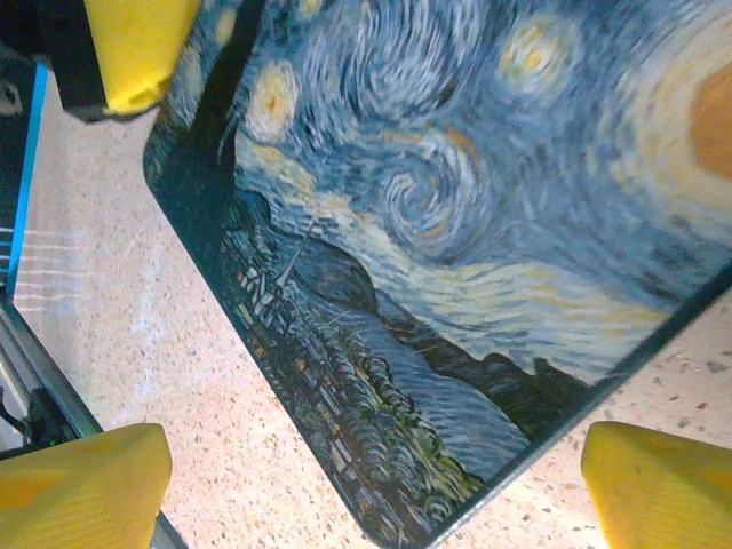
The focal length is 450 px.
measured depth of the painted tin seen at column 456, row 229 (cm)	9
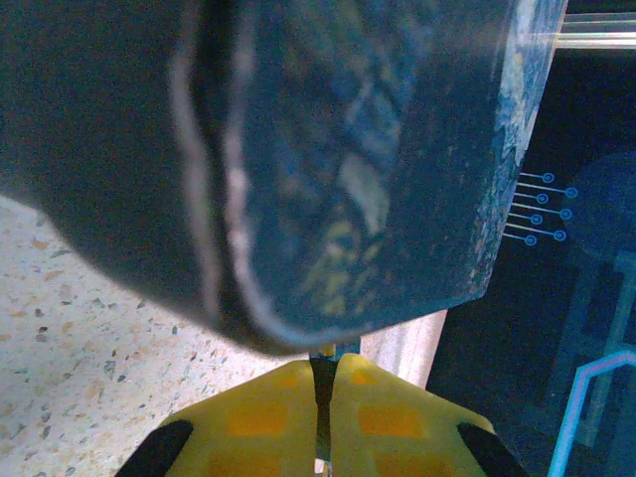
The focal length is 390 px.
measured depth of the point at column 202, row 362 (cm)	13
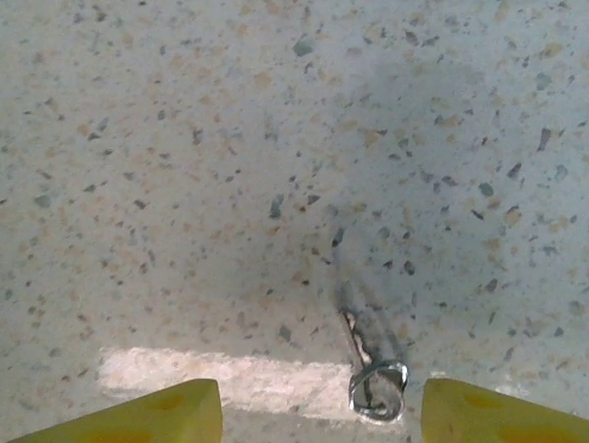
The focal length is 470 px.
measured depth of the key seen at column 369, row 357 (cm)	11
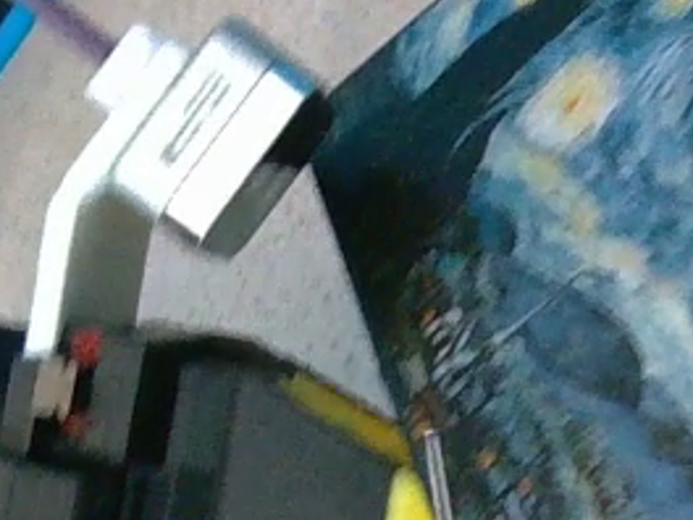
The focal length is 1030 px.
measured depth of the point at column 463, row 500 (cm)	18
